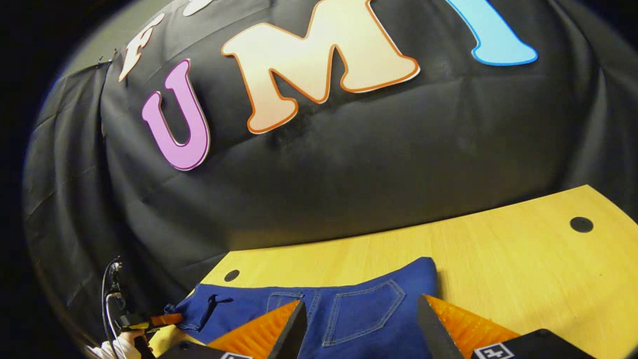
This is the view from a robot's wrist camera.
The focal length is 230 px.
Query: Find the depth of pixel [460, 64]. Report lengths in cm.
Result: The estimated depth of pixel [460, 64] from the camera is 31.8 cm.
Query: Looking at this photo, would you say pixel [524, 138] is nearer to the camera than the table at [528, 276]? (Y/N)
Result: N.
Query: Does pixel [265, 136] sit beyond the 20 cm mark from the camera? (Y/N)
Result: Y.
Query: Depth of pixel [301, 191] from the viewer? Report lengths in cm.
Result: In camera coordinates, pixel [301, 191] has a depth of 52.9 cm.
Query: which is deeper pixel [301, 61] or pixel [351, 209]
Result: In this photo, of pixel [301, 61] and pixel [351, 209], the more distant one is pixel [351, 209].
